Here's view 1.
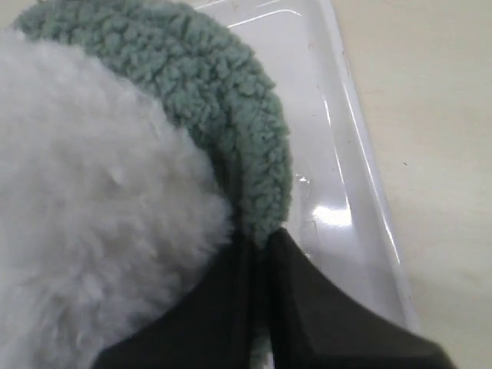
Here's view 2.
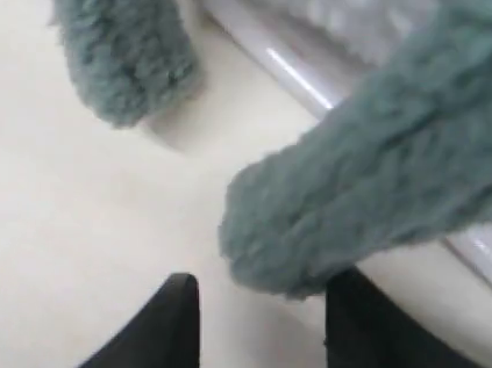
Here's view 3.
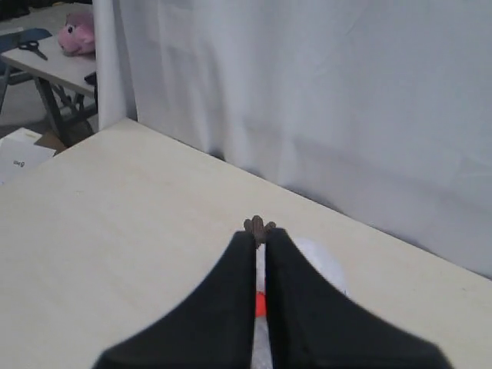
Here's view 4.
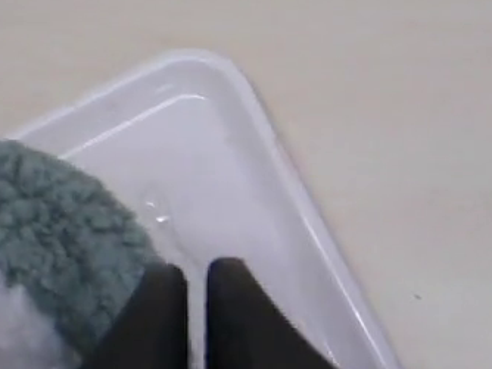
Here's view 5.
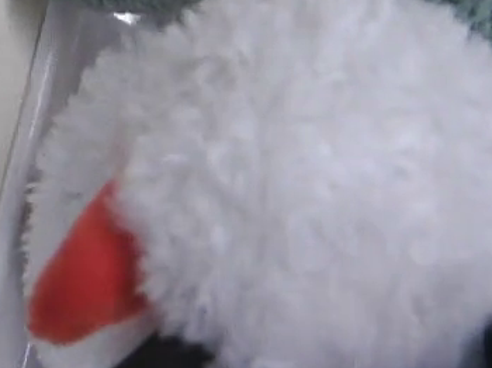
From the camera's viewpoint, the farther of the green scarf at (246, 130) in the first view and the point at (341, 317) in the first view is the green scarf at (246, 130) in the first view.
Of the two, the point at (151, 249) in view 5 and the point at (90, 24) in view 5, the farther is the point at (90, 24) in view 5.
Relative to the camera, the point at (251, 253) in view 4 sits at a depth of 29.4 cm.
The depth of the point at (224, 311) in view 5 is 9.6 cm.
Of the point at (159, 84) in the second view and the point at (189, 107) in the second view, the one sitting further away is the point at (189, 107) in the second view.
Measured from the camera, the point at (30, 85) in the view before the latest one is 33.8 cm away.
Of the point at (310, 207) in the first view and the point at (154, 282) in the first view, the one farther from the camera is the point at (310, 207) in the first view.
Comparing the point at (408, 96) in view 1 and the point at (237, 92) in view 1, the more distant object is the point at (408, 96) in view 1.
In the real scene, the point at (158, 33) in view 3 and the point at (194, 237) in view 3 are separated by 37.3 cm, point to point.
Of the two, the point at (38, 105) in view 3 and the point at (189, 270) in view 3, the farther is the point at (38, 105) in view 3.
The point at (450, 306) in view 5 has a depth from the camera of 9.9 cm.
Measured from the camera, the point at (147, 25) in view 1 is 10.3 cm away.
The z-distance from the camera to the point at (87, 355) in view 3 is 48.1 cm.
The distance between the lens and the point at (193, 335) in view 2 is 11.0 cm.
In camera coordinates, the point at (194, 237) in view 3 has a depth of 63.5 cm.
